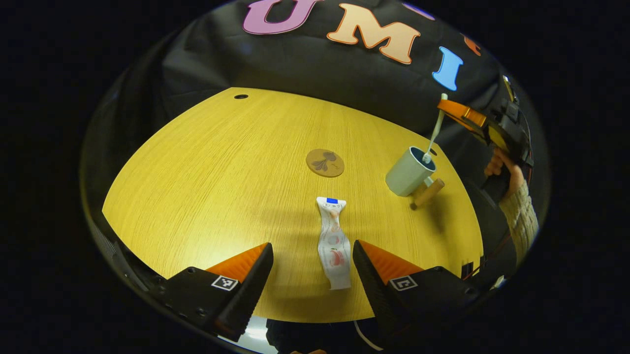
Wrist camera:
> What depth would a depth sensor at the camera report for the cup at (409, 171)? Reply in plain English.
About 26.0 cm.
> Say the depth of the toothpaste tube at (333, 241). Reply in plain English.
Maybe 20.6 cm.
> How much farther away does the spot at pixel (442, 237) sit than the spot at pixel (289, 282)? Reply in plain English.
9.5 cm.
